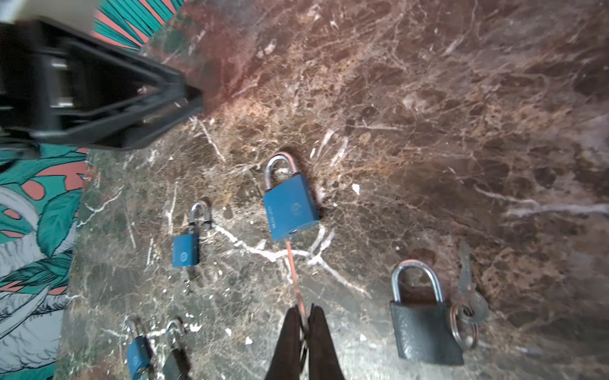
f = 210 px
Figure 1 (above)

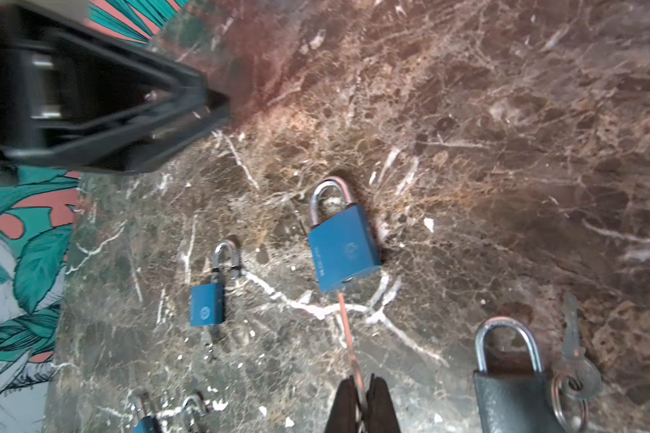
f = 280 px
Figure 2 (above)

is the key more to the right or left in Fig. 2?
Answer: Right
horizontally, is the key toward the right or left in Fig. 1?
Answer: Right
